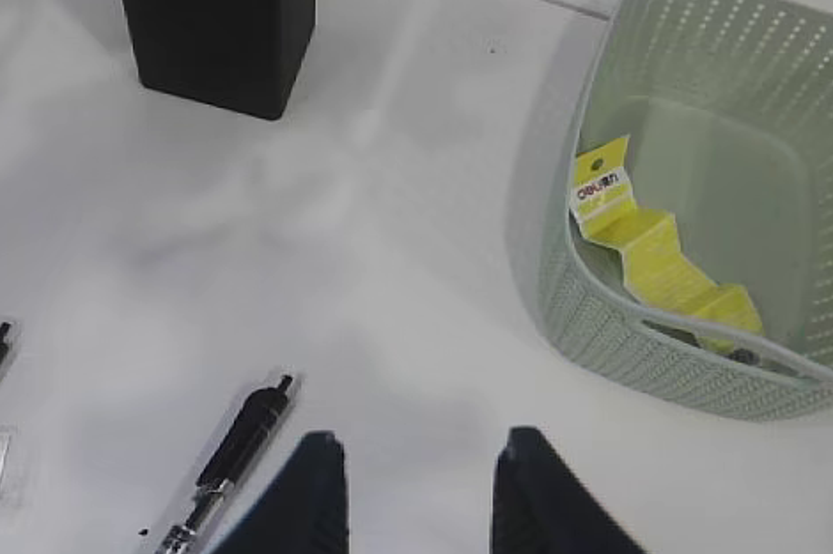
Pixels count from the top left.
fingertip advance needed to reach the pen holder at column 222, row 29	307 millimeters
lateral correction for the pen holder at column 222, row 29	left
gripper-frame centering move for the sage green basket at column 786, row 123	right 207 millimeters and down 48 millimeters
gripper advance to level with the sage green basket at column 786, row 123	361 millimeters
